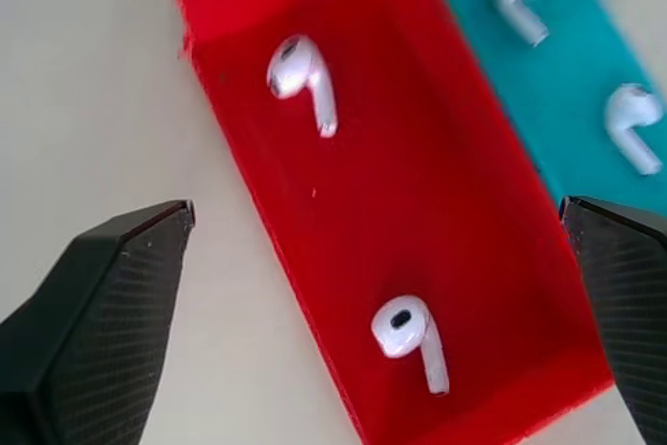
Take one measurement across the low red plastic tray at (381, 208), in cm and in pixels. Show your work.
Physical size ~ 9.1 cm
Edge pixels: (279, 254), (520, 147)
Size in the image = sqrt((520 - 279)**2 + (254 - 147)**2) = 264 px
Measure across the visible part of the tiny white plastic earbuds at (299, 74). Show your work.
Physical size ~ 2.9 cm
Edge pixels: (275, 52), (335, 105)
Size in the image = sqrt((335 - 275)**2 + (105 - 52)**2) = 80 px
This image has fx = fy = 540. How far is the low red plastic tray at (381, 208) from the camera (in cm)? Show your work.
Distance from the camera = focal length * physical size / size in the image = 540 * 9.1 / 264 = 18.6 cm
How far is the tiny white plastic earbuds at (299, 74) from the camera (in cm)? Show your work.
Distance from the camera = focal length * physical size / size in the image = 540 * 2.9 / 80 = 19.6 cm
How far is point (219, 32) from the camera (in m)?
0.206
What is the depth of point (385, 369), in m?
0.180
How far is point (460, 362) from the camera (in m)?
0.181
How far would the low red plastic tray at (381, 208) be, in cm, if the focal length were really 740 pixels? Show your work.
Distance from the camera = focal length * physical size / size in the image = 740 * 9.1 / 264 = 25.5 cm
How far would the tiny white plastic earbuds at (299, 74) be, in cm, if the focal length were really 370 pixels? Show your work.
Distance from the camera = focal length * physical size / size in the image = 370 * 2.9 / 80 = 13.4 cm
